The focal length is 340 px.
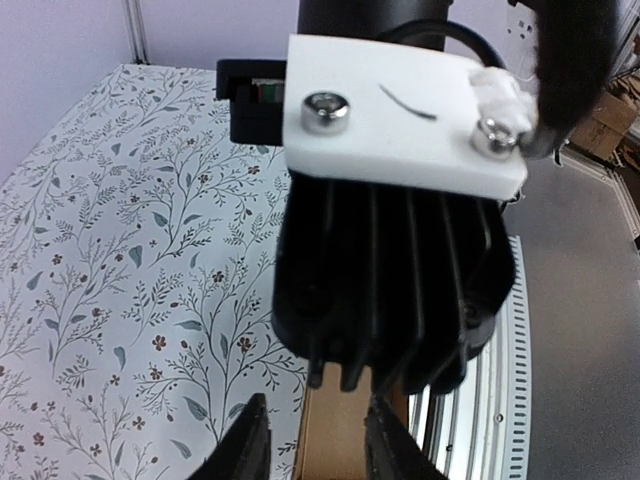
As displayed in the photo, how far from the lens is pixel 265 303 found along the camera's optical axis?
1.248 ft

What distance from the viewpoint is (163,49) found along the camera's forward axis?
27.21 inches

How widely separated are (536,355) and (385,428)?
422 mm

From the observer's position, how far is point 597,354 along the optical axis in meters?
0.38

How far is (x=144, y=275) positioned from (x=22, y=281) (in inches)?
7.68

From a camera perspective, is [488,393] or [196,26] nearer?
[488,393]

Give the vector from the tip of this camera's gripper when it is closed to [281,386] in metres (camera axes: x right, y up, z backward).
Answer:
(-0.037, -0.105, -0.237)

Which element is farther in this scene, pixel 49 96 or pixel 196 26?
pixel 196 26

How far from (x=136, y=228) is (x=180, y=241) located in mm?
70

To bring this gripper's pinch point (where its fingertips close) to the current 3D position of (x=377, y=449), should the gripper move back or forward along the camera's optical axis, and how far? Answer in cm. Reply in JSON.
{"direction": "back", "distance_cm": 1.7}

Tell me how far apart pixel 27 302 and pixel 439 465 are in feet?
1.75

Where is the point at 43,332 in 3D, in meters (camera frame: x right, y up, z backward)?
(-0.335, -0.120, -0.313)

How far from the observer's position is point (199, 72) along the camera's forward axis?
645mm

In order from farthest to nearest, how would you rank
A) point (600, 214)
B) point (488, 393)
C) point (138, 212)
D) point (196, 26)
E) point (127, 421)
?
point (196, 26), point (600, 214), point (138, 212), point (488, 393), point (127, 421)

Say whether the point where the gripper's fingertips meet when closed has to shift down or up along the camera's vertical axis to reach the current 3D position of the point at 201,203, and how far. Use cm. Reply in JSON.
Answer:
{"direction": "up", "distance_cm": 9.5}

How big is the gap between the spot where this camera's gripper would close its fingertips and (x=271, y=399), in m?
0.26

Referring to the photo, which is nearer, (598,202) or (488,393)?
(488,393)

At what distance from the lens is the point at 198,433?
0.29 m

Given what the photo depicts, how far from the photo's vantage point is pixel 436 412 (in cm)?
32.7

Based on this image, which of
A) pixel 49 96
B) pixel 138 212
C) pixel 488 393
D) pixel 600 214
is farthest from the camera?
pixel 600 214

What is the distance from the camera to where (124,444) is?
267 millimetres

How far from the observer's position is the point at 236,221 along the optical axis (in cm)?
44.0

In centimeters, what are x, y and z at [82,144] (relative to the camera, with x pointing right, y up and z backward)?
(-41.7, 16.0, -49.3)

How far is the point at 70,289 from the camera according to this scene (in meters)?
0.35

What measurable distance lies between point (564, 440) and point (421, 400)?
0.22m

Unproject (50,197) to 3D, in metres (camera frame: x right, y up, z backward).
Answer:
(-0.420, 0.059, -0.423)

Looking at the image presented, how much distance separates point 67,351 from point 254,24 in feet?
2.20
